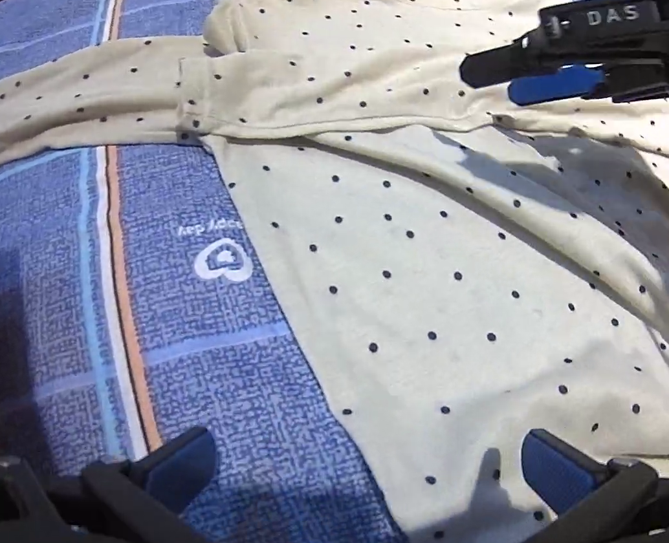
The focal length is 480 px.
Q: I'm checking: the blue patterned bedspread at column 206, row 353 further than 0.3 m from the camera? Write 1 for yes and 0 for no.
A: 0
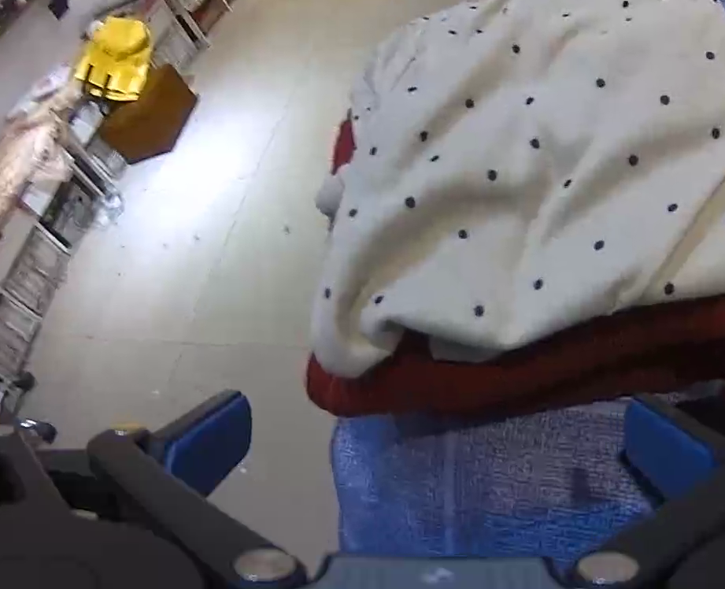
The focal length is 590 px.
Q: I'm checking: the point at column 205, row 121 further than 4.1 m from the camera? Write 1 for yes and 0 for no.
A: 0
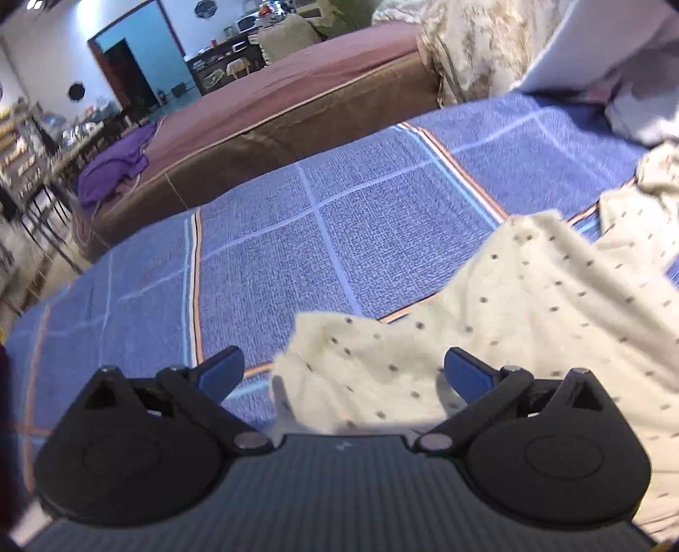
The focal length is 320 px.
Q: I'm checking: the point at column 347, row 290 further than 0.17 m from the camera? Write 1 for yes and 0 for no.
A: 1
